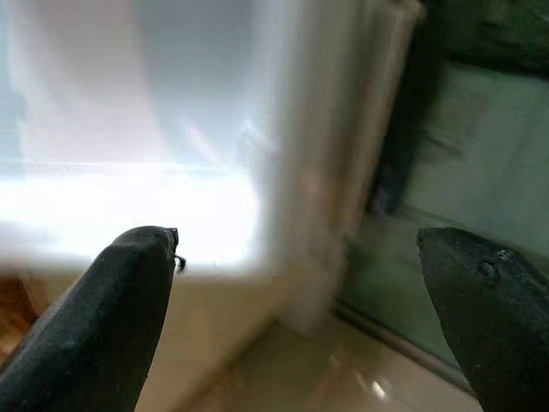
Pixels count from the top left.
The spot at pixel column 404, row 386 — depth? about 83.5 centimeters
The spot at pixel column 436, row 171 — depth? about 96.6 centimeters
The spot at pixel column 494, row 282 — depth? about 7.0 centimeters
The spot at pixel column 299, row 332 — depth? about 93.0 centimeters
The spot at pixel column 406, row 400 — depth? about 81.7 centimeters
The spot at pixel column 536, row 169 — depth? about 88.0 centimeters
